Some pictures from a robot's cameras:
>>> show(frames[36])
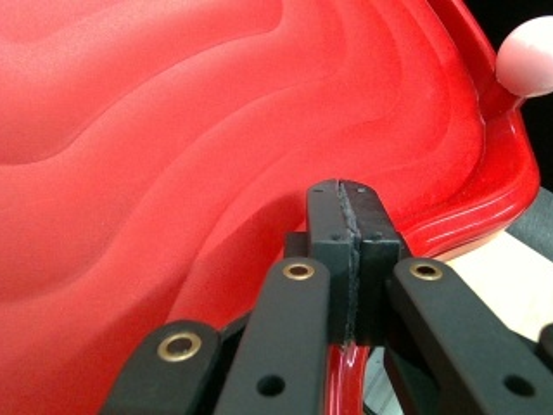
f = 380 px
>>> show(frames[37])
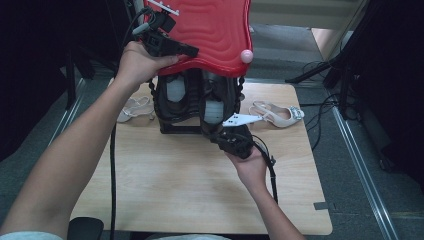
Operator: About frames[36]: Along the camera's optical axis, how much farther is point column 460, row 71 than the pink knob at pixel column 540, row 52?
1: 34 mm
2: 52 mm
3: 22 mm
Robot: 1
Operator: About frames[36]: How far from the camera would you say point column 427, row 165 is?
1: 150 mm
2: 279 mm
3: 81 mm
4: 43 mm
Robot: 1
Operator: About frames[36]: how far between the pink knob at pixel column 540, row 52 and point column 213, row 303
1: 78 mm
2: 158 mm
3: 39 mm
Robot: 2
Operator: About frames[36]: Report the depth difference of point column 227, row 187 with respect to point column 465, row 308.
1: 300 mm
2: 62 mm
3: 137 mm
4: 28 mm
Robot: 2
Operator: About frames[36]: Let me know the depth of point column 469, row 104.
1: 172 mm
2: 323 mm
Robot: 1
